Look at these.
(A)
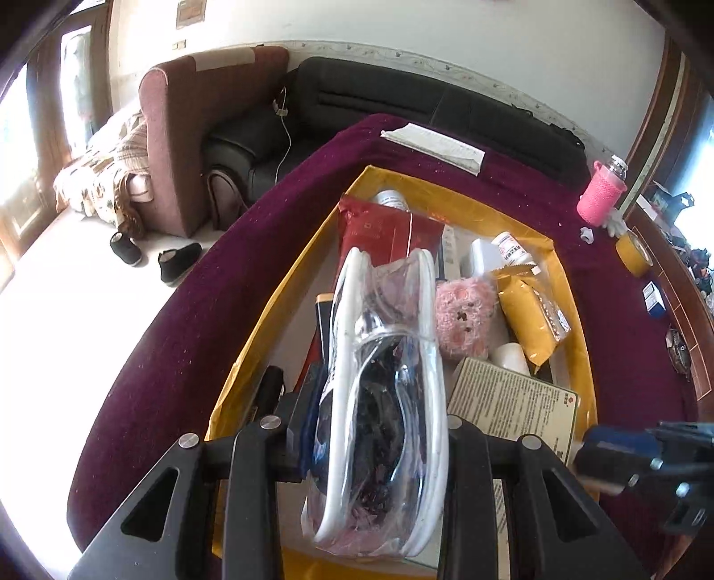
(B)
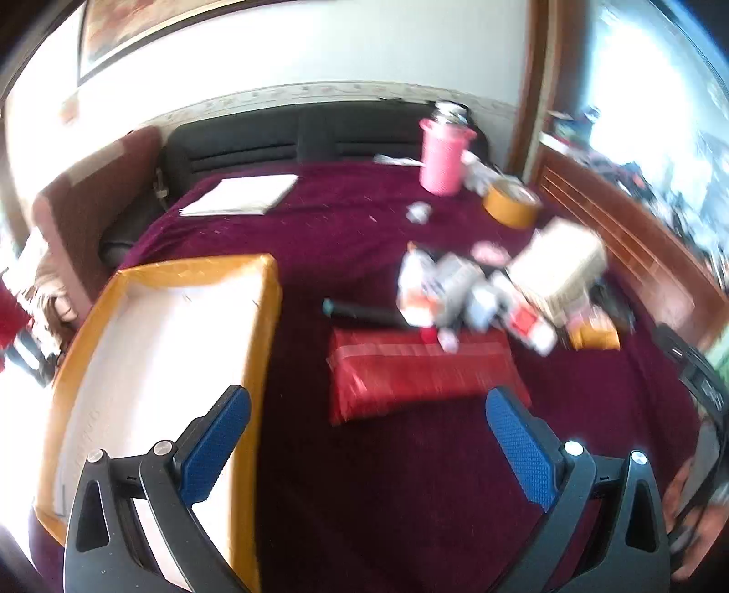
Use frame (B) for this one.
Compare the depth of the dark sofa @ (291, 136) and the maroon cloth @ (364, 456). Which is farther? dark sofa
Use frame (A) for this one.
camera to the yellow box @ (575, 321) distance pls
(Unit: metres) 0.176
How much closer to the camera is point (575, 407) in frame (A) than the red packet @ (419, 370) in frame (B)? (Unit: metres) 0.109
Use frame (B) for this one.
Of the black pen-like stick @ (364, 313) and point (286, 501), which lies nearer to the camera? point (286, 501)
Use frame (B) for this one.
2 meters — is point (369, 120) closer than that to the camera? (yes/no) yes
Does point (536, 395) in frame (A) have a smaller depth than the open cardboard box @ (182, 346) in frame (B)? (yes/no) yes
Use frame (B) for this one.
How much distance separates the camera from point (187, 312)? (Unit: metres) 0.252
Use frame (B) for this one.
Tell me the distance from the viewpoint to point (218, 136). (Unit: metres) 1.096
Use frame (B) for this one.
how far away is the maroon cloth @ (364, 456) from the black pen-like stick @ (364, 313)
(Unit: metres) 0.128
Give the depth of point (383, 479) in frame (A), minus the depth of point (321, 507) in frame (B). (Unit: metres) -0.082
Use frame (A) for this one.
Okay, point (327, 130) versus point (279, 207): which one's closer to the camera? point (279, 207)
